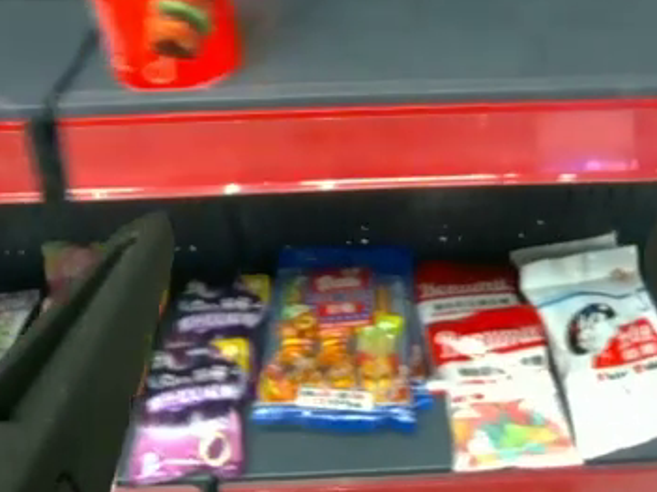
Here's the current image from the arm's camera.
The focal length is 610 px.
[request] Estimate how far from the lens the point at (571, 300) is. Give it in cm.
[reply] 64.9 cm.
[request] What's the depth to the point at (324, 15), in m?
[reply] 0.368 m.
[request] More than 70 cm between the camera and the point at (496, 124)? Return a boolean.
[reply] False
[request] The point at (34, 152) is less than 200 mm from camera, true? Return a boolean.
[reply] False
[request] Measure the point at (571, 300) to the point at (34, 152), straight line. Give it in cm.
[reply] 53.9 cm.
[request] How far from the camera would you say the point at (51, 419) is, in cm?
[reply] 7.9 cm.
